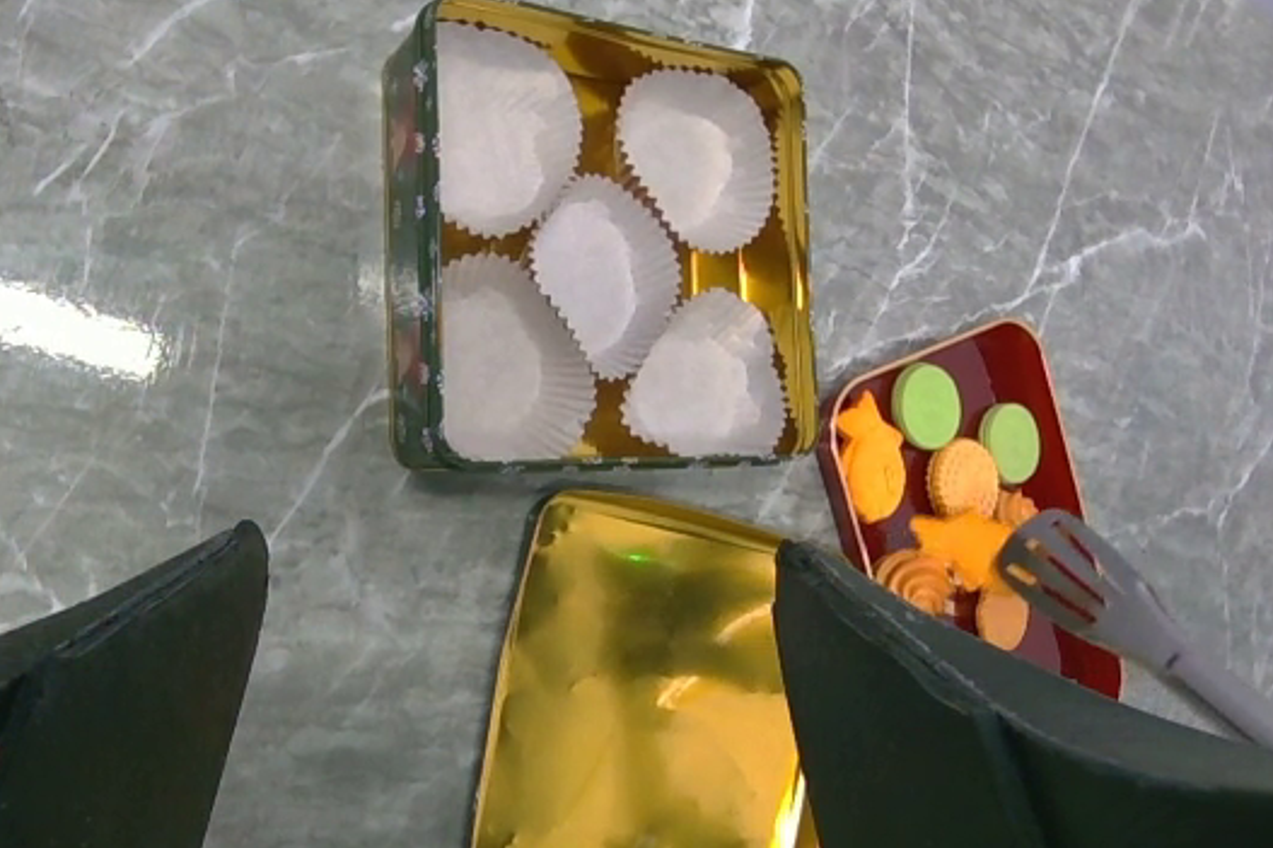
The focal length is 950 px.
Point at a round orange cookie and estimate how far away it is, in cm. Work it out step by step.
Location: (962, 472)
Edges: (963, 438), (963, 510)
Apparent span = 510 − 438 = 72 px
True span ≈ 3.8 cm
Depth = focal length × true span ÷ apparent span = 950 × 3.8 ÷ 72 = 50.1 cm
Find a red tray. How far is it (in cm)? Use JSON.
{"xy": [996, 363], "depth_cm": 52.1}
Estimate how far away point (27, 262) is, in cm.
31.2
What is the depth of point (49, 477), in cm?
31.2
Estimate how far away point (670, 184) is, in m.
0.40
